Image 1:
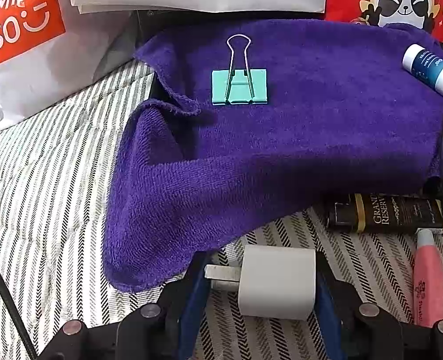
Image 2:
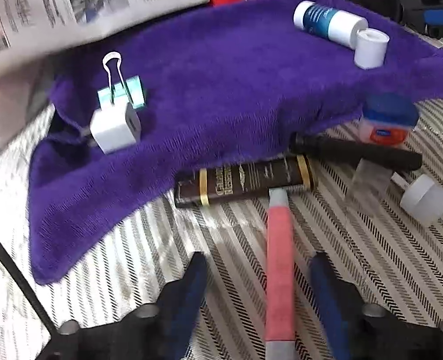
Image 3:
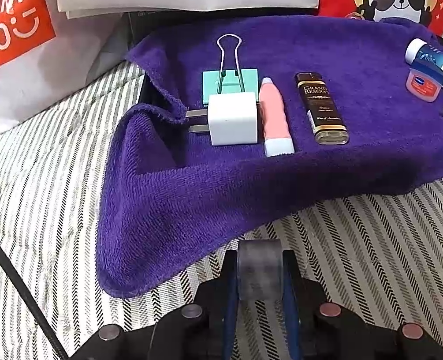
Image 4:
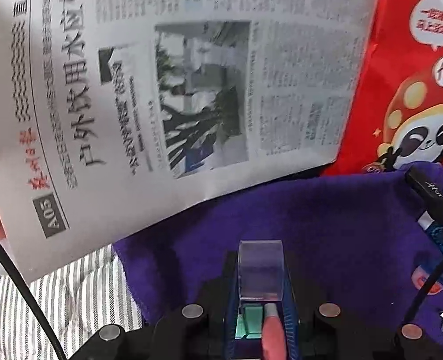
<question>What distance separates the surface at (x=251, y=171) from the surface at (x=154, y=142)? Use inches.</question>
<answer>3.1 inches</answer>
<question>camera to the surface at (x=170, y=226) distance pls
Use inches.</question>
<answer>8.4 inches</answer>
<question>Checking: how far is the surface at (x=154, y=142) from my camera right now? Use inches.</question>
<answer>6.7 inches</answer>
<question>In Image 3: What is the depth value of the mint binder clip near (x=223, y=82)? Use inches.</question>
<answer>7.5 inches</answer>
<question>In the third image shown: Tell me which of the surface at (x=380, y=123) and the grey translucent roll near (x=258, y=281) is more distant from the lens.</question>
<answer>the surface at (x=380, y=123)</answer>
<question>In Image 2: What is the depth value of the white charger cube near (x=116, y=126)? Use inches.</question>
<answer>6.9 inches</answer>
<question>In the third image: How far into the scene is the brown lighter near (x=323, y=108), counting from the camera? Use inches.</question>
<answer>6.7 inches</answer>
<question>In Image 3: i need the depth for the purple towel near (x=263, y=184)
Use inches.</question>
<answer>4.6 inches</answer>
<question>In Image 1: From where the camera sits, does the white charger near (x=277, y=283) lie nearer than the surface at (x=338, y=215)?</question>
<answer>yes</answer>
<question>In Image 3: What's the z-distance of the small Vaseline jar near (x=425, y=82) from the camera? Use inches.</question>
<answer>7.0 inches</answer>
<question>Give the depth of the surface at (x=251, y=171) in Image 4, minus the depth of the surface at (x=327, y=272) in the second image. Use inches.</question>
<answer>4.5 inches</answer>
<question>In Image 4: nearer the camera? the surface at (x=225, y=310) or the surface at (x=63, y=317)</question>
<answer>the surface at (x=225, y=310)</answer>
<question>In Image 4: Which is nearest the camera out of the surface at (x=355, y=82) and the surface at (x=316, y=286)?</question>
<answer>the surface at (x=316, y=286)</answer>
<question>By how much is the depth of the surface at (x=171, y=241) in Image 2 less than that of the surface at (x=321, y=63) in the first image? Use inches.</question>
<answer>3.7 inches</answer>
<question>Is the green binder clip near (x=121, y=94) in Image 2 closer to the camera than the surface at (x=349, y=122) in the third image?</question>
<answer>no</answer>
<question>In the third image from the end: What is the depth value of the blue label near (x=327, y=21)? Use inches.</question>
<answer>8.5 inches</answer>
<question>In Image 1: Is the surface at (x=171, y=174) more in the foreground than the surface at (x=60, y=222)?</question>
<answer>yes</answer>
